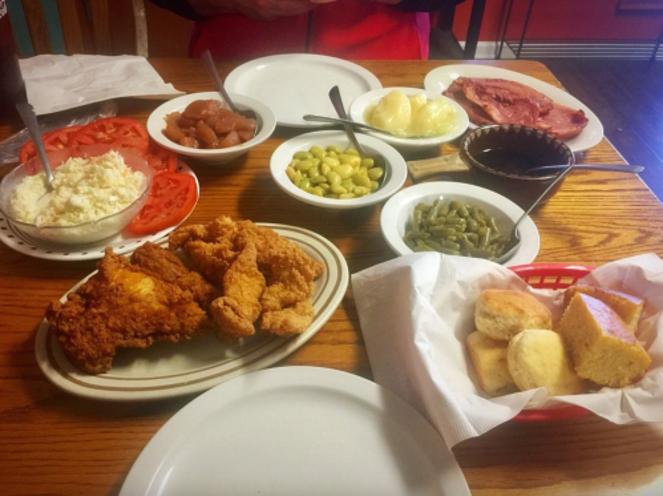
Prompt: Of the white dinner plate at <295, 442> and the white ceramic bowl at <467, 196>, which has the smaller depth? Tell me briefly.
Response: The white dinner plate, it seems.

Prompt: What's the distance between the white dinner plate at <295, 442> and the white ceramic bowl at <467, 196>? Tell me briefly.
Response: ~31.1 cm

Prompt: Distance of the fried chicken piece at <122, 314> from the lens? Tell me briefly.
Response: 56.4 cm.

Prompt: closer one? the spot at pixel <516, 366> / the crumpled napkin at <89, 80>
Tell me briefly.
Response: I'd say the spot at pixel <516, 366>.

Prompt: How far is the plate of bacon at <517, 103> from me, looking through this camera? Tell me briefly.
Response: Approximately 89.3 cm.

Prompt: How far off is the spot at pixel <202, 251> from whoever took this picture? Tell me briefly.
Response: About 62.0 cm from the camera.

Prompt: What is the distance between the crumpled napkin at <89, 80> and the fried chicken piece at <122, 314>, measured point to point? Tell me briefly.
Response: 41.0 cm or so.

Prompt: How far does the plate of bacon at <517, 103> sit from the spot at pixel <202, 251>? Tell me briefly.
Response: Looks like 47.3 cm.

